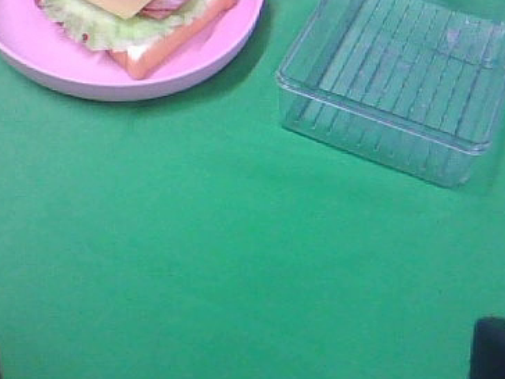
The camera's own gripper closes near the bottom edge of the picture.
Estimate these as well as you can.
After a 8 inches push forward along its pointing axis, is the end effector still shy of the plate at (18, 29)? yes
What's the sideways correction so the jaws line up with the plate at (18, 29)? The side offset from the fingertips to the plate at (18, 29) works out to 137 millimetres to the left.
